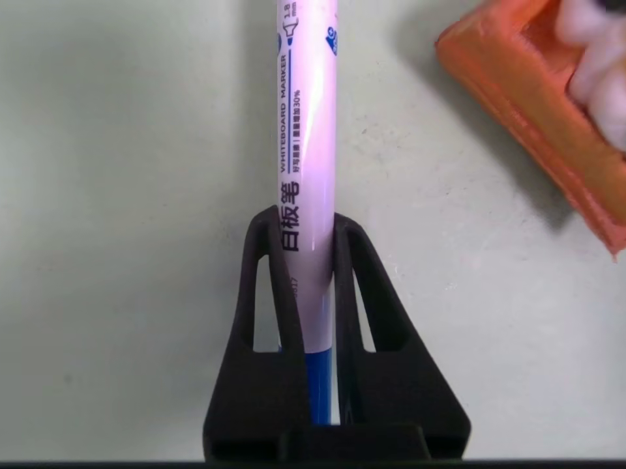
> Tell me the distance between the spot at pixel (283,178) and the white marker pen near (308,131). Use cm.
1.4 centimetres
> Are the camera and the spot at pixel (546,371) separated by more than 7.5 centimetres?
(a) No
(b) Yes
b
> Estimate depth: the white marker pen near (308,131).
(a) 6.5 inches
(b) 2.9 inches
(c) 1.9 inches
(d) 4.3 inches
d
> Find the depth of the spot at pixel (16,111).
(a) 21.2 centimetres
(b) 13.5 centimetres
b
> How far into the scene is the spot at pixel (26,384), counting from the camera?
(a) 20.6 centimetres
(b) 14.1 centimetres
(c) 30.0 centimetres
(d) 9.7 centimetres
b
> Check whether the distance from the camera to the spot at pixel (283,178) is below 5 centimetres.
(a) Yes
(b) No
b
